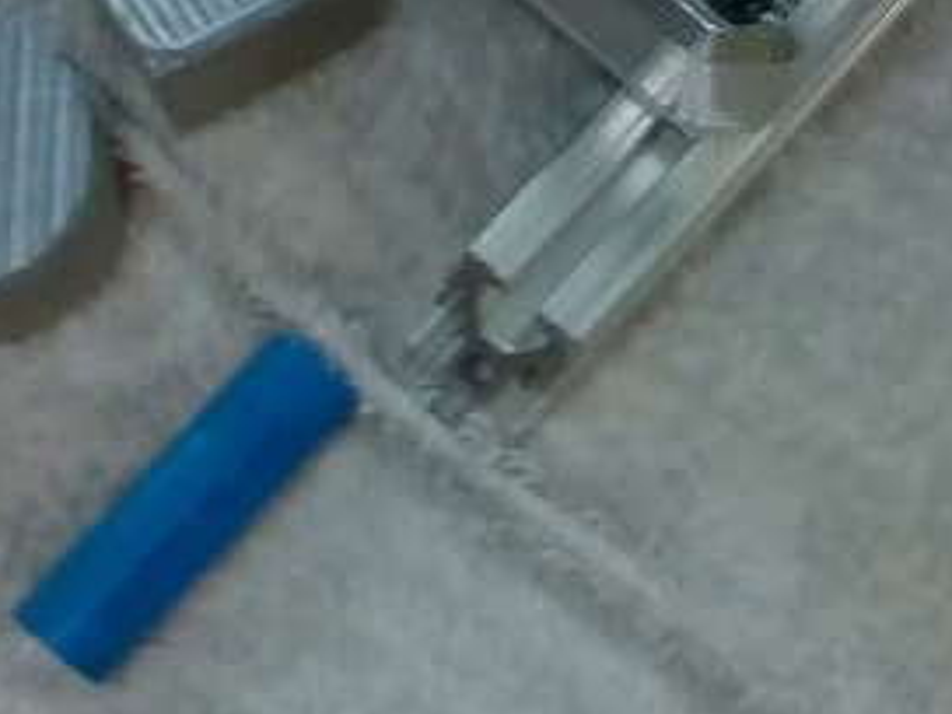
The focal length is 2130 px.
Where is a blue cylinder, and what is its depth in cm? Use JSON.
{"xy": [124, 572], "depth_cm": 34.3}
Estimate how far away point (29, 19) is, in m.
0.370
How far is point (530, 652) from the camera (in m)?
0.366
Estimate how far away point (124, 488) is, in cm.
35.0
